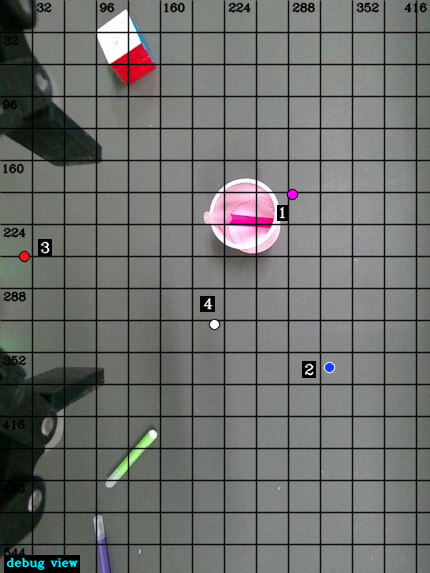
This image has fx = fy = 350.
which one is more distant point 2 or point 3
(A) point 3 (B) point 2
(A)
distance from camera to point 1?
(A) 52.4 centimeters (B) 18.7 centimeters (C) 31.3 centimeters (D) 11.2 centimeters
(A)
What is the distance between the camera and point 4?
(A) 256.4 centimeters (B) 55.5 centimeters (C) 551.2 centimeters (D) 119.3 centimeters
(B)
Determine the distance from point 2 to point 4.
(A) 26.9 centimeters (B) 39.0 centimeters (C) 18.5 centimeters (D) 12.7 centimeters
(C)
